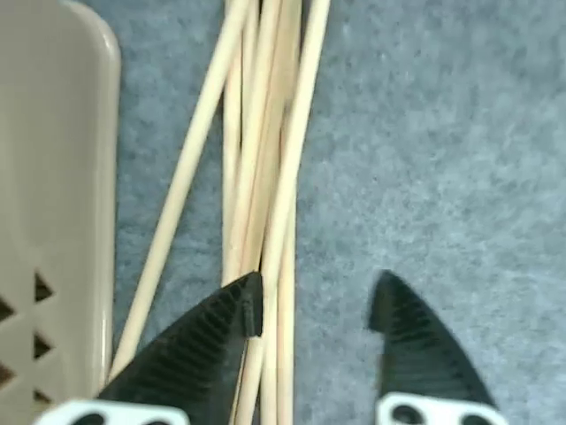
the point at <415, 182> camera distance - 14.0 cm.
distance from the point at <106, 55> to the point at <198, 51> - 3.2 cm.
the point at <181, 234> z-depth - 14.4 cm.
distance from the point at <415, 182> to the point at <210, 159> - 7.3 cm.
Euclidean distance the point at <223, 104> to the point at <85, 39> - 5.0 cm.
